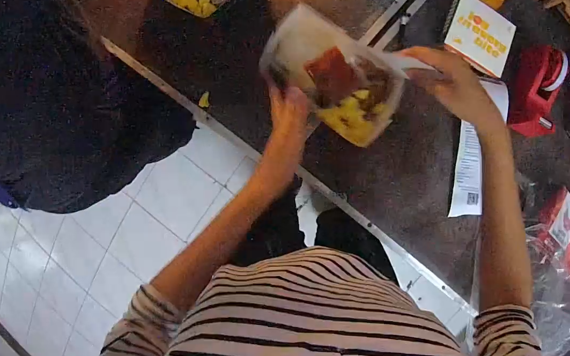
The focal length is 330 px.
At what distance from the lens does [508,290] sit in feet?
0.948

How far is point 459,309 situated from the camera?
1.642ft

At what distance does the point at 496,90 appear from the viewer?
17.22 inches

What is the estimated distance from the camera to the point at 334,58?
1.446ft

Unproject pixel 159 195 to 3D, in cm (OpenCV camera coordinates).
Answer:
(-53.6, 6.2, 133.5)

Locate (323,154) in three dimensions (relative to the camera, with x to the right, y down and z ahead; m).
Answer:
(0.057, -0.036, 0.490)

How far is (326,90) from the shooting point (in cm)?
44.4

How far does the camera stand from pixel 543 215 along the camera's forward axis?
0.430 m

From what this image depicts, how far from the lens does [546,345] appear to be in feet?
1.303

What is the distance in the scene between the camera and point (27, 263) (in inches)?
53.44

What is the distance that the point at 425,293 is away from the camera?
507 mm
